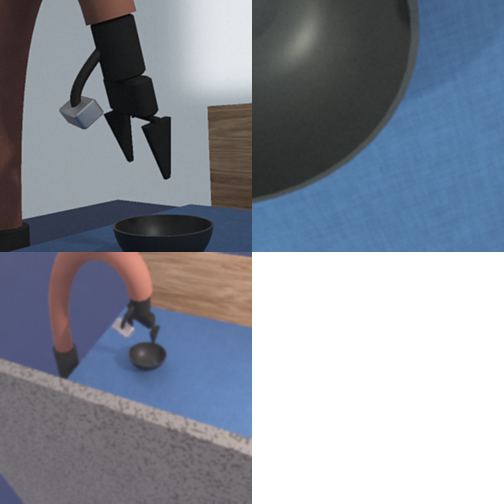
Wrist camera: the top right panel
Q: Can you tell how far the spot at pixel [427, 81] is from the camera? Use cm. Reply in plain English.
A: Relative to the camera, the spot at pixel [427, 81] sits at a depth of 26.7 centimetres.
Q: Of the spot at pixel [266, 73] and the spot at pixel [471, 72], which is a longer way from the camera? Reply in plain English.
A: Of the pair the spot at pixel [266, 73] and the spot at pixel [471, 72], the one farther out is the spot at pixel [471, 72].
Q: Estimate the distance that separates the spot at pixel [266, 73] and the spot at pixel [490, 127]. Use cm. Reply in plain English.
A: A string stretched from the spot at pixel [266, 73] to the spot at pixel [490, 127] would measure 13.3 centimetres.
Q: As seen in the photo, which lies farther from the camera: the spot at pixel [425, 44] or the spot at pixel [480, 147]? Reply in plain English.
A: Between the spot at pixel [425, 44] and the spot at pixel [480, 147], the one lying at greater depth is the spot at pixel [480, 147].
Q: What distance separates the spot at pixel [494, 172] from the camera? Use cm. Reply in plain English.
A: The z-distance from the camera to the spot at pixel [494, 172] is 32.7 centimetres.
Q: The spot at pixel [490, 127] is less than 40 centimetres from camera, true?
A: yes
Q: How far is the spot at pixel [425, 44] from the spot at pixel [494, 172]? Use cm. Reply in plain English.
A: The straight-line distance between the spot at pixel [425, 44] and the spot at pixel [494, 172] is 11.2 centimetres.
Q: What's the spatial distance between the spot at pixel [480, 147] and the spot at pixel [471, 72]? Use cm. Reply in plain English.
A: The Euclidean distance from the spot at pixel [480, 147] to the spot at pixel [471, 72] measures 5.7 centimetres.
